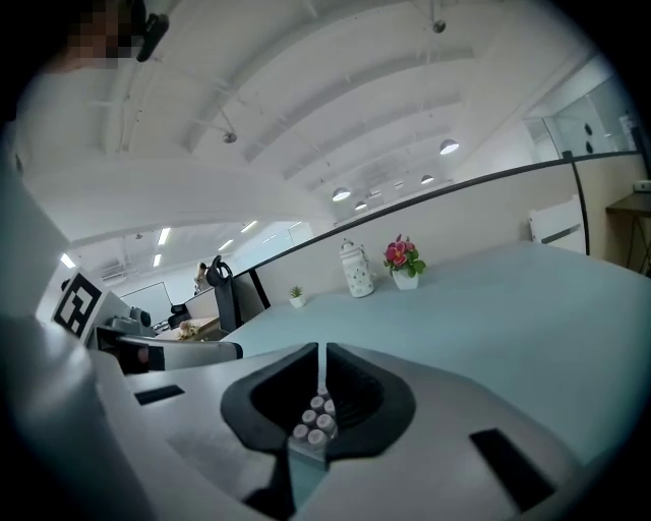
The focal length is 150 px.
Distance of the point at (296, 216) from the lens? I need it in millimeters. 4436 millimeters
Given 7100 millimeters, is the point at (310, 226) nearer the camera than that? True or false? True
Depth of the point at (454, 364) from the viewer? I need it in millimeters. 143 millimeters
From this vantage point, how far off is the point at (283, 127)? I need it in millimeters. 2442 millimeters
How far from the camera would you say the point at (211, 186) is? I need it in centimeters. 220.8 centimeters
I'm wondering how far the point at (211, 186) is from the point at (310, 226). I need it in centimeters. 344.5 centimeters
